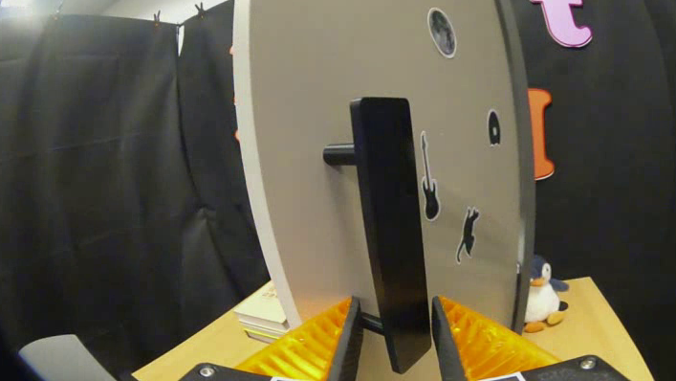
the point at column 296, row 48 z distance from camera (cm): 12.6
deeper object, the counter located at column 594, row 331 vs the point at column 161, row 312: point at column 161, row 312
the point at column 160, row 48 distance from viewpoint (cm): 103.9
